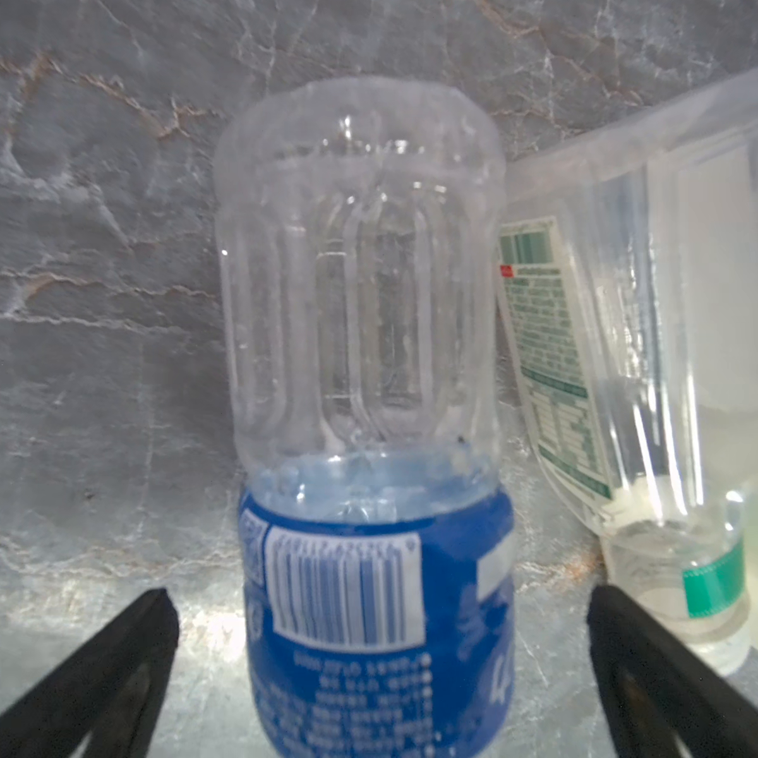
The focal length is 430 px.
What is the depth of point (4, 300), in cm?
10.6
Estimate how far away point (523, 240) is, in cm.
10.0
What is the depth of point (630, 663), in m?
0.078
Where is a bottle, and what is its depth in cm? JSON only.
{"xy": [392, 659], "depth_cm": 7.4}
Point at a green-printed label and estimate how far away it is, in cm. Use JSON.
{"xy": [712, 582], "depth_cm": 12.5}
